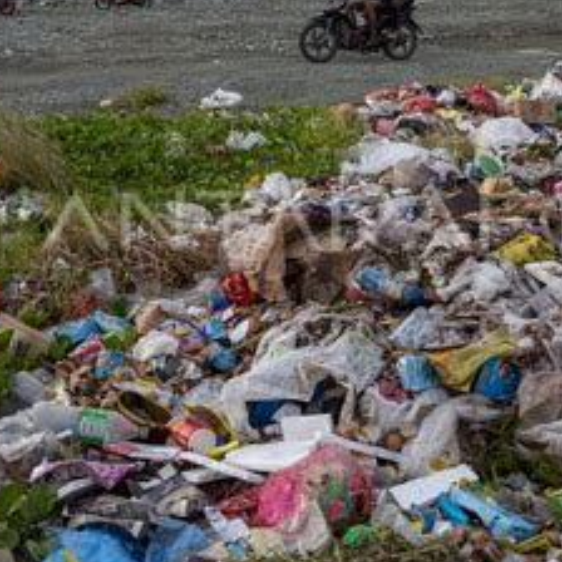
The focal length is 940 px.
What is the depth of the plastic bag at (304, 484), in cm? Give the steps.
Edge pixels: (255, 489), (373, 489)
Actual size ≈ 33.4 cm
Apparent size = 373 - 255 = 118 px
Distance from the camera = focal length × actual size / apparent size = 940 × 33.4 / 118 = 266.1 cm
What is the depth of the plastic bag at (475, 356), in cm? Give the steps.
Edge pixels: (436, 375), (517, 349)
Actual size ≈ 29.1 cm
Apparent size = √((517 - 436)² + (375 - 349)²) = 85 px
Distance from the camera = focal length × actual size / apparent size = 940 × 29.1 / 85 = 321.8 cm
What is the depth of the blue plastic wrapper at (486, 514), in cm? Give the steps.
Edge pixels: (436, 498), (537, 532)
Actual size ≈ 29.4 cm
Apparent size = √((537 - 436)² + (532 - 498)²) = 107 px
Distance from the camera = focal length × actual size / apparent size = 940 × 29.4 / 107 = 258.3 cm
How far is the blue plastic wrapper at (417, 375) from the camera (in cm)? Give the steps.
Edge pixels: (396, 373), (436, 373)
Actual size ≈ 13.6 cm
Apparent size = 436 - 396 = 40 px
Distance from the camera = focal length × actual size / apparent size = 940 × 13.6 / 40 = 319.6 cm
